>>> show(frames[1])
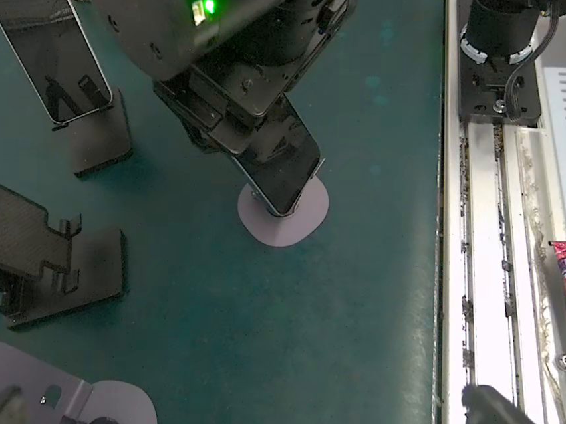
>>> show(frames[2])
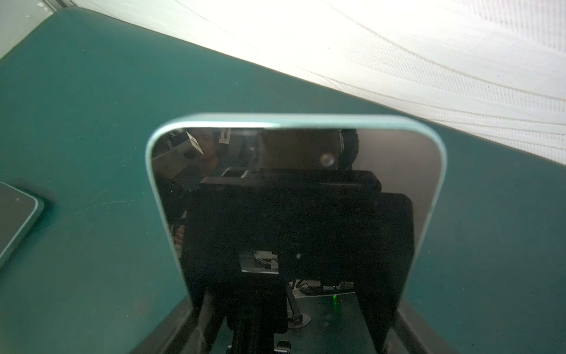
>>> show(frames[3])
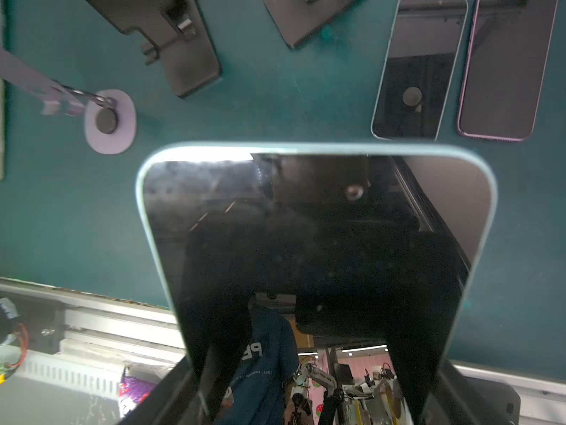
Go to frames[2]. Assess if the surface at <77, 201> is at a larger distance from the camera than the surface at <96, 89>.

No

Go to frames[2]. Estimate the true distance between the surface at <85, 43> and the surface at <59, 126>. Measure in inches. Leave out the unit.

6.0

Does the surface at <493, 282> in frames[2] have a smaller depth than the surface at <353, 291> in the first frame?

Yes

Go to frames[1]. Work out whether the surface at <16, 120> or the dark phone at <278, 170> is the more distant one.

surface at <16, 120>

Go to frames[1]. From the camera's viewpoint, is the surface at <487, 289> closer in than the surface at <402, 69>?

Yes

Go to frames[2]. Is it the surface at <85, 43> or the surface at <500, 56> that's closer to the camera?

surface at <500, 56>

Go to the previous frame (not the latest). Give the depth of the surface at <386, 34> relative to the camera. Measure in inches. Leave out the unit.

7.9

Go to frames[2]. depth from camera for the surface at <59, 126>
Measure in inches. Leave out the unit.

10.3

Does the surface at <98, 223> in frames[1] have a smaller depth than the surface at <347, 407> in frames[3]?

No

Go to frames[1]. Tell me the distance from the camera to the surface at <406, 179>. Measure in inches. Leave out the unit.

16.8

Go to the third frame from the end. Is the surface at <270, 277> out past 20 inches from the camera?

No

